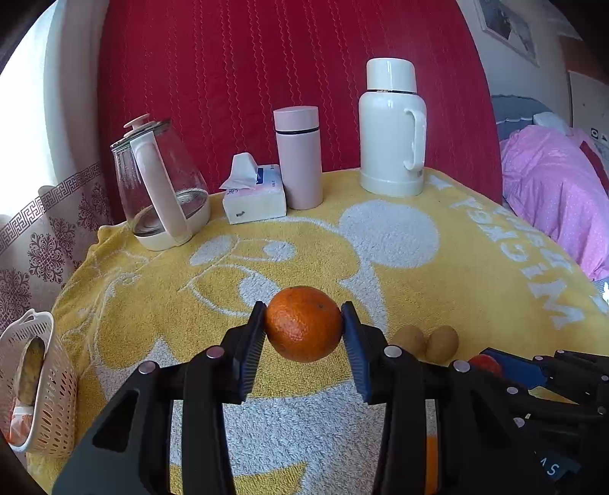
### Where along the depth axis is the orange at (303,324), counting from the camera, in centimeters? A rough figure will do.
10

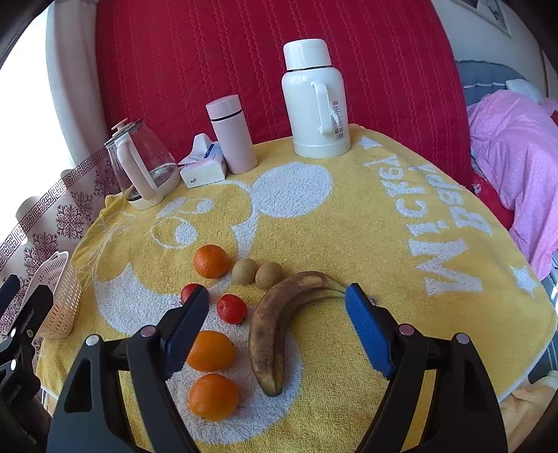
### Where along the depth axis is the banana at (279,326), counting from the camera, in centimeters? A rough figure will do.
16

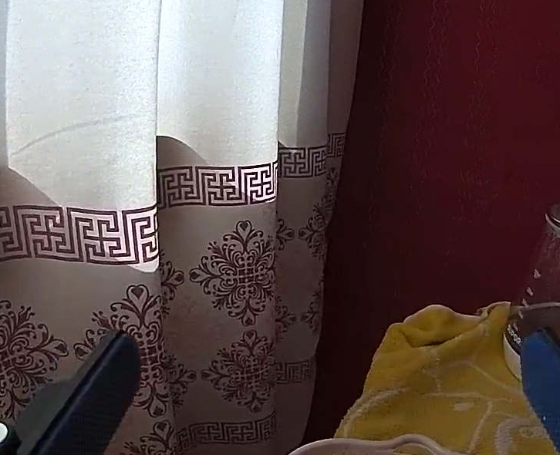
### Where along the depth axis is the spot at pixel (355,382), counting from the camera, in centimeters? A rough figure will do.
105

